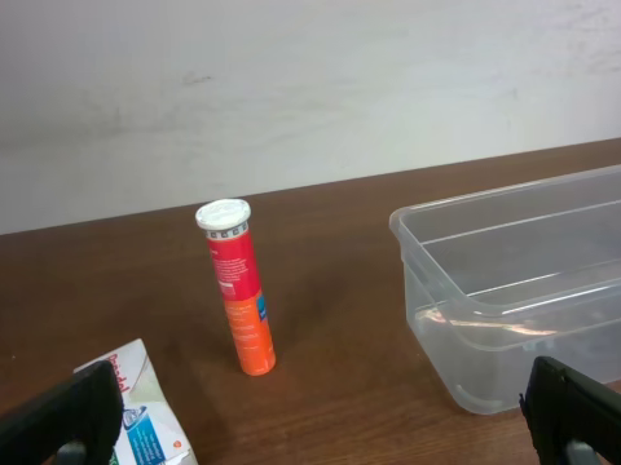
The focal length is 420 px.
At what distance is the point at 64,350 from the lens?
14.87 inches

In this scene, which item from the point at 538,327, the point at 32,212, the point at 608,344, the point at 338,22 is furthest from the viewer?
the point at 32,212

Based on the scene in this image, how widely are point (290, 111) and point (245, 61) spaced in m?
0.089

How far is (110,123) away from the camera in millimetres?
568

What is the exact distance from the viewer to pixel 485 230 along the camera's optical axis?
13.37 inches

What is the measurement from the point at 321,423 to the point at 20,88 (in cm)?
54.3

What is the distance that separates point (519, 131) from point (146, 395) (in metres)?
0.638

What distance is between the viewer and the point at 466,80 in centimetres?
60.5

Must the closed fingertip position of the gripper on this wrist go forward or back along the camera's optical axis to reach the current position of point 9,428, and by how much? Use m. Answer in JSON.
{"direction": "back", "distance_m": 0.029}

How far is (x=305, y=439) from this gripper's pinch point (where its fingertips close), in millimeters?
205

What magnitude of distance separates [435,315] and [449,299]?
5.7cm

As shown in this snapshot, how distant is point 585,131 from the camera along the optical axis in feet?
2.201

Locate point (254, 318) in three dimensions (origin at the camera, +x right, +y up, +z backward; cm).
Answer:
(-4.0, -6.1, -30.1)

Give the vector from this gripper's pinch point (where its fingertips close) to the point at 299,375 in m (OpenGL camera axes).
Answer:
(-0.011, -0.075, -0.226)

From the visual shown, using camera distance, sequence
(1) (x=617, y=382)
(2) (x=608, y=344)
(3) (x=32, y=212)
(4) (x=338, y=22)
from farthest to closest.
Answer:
1. (3) (x=32, y=212)
2. (4) (x=338, y=22)
3. (1) (x=617, y=382)
4. (2) (x=608, y=344)

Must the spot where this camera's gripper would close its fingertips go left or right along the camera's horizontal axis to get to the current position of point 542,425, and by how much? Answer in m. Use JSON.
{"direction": "right", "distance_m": 0.047}

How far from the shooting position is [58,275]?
491mm

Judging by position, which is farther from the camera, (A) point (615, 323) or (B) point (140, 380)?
(B) point (140, 380)

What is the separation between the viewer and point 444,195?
0.565m

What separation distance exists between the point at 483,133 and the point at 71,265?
0.605m

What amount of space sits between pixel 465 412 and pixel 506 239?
150 mm

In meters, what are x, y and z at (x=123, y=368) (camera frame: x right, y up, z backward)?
(-0.136, -0.100, -0.310)

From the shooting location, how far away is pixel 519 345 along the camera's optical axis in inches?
9.08

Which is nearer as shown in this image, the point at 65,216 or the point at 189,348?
the point at 189,348

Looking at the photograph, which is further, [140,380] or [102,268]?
[102,268]

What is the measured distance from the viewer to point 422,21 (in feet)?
1.832

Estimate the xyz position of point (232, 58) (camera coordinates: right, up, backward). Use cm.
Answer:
(-10.1, 22.7, -55.1)
